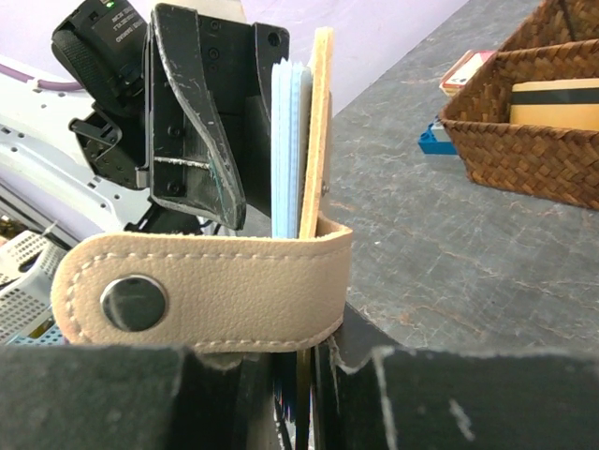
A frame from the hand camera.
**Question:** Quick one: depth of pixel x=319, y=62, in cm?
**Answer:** 8.5 cm

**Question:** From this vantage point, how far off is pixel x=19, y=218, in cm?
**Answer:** 74.1 cm

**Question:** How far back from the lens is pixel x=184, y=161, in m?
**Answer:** 0.202 m

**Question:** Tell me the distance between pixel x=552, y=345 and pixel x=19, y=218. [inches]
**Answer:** 33.1 in

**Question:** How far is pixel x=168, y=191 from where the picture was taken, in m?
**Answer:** 0.208 m

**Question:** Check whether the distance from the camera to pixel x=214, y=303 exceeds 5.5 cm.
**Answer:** yep

